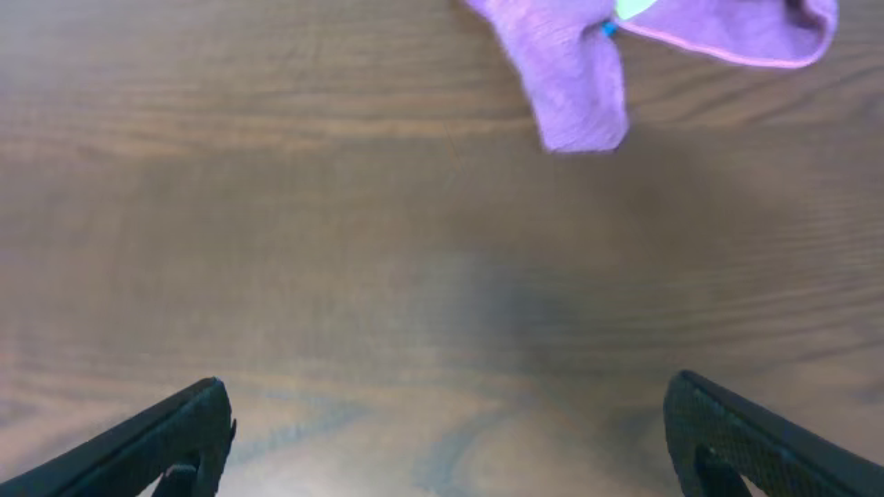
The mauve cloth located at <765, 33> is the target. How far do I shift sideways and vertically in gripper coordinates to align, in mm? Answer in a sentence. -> Move the gripper 231 mm to the right and 78 mm up.
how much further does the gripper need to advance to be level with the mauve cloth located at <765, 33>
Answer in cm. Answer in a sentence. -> Along the gripper's pointing direction, the mauve cloth located at <765, 33> lies ahead of the fingertips by 27.9 cm.
